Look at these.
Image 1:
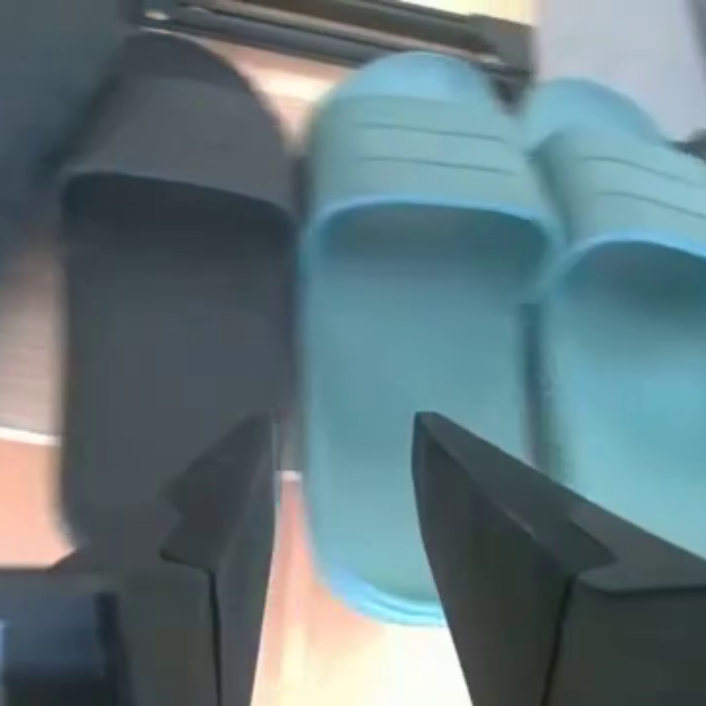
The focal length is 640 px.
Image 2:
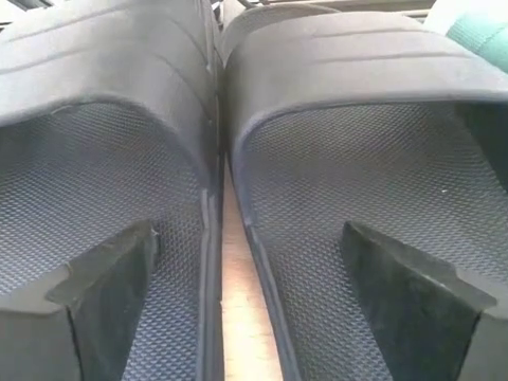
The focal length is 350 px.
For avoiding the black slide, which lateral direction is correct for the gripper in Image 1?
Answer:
right
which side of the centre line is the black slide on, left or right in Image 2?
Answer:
right
